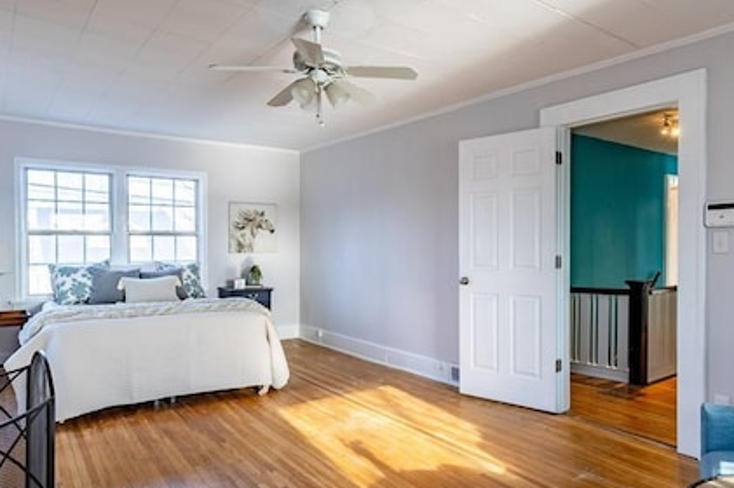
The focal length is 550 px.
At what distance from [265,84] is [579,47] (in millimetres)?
2263

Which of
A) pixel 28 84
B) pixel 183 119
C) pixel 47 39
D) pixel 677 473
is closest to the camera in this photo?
pixel 677 473

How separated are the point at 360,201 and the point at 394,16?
329 centimetres

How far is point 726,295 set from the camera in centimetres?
301

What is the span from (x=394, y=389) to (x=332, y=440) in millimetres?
1371

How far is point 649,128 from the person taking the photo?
5.51 metres

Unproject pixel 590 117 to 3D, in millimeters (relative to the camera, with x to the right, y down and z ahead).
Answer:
(1555, -871, 3787)

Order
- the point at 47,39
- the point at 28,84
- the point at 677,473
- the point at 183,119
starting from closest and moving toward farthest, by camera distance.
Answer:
the point at 677,473
the point at 47,39
the point at 28,84
the point at 183,119

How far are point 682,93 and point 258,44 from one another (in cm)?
258

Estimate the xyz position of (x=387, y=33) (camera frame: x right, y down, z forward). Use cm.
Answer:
(13, -123, 333)

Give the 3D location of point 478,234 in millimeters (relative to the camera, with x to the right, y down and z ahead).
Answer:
(918, -71, 4446)

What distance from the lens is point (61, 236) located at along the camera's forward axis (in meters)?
6.03

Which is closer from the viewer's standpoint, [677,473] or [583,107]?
[677,473]

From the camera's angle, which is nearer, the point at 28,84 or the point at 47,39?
the point at 47,39

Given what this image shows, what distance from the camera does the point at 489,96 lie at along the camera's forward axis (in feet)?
15.1

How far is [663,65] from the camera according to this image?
133 inches

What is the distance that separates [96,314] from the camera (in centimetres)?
428

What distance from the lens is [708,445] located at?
2.09 metres

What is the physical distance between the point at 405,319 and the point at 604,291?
198cm

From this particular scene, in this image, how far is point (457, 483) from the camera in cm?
278

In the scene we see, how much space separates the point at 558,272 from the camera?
12.9 feet

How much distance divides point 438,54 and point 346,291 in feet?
11.4

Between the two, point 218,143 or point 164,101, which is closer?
point 164,101
